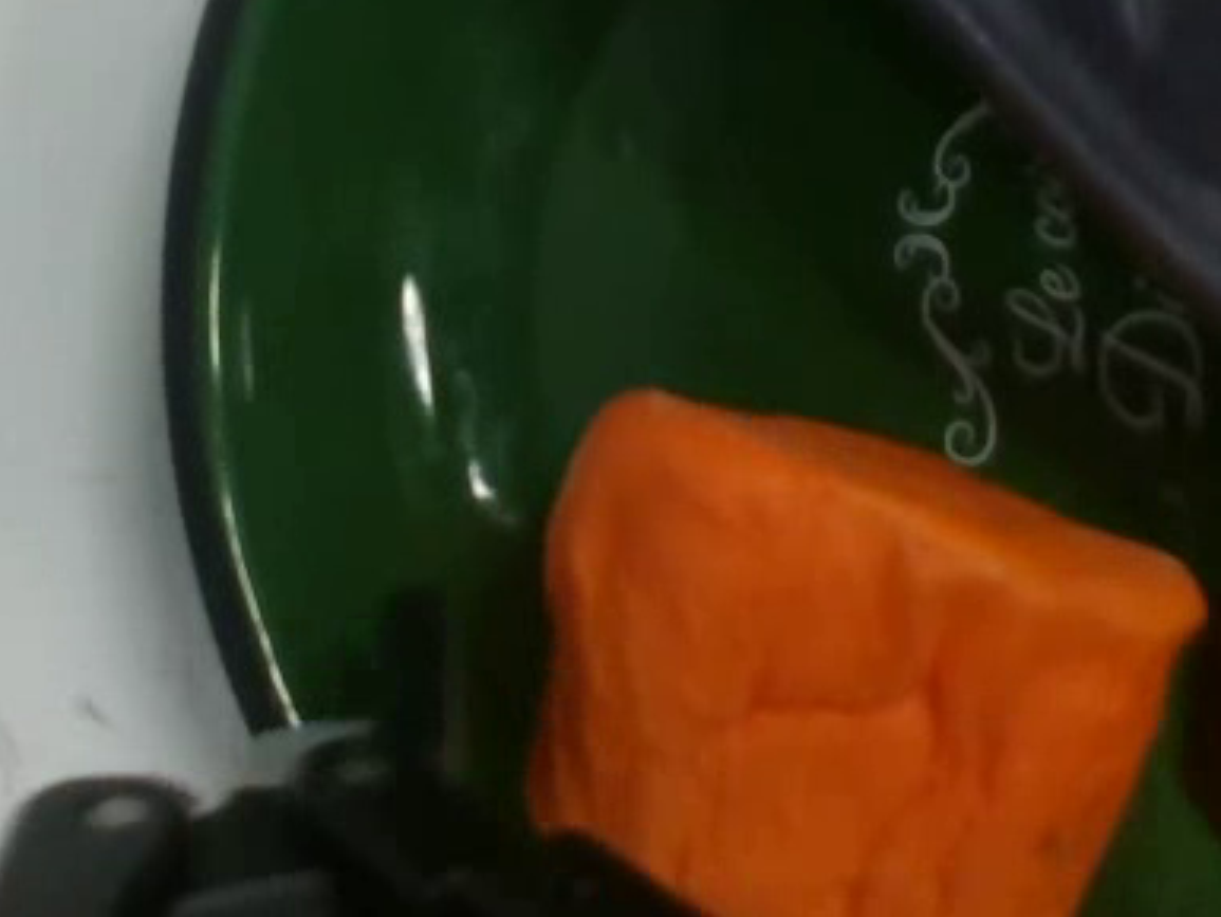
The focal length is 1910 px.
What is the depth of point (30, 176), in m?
0.252
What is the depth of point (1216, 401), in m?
0.222
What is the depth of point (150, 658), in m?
0.241
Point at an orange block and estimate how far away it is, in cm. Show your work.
Location: (845, 677)
Edges: (542, 577), (1122, 819)
Apparent size = √((1122 − 542)² + (819 − 577)²) = 628 px
Physical size ≈ 5.8 cm
Distance from the camera = focal length × physical size / apparent size = 1910 × 5.8 / 628 = 17.6 cm
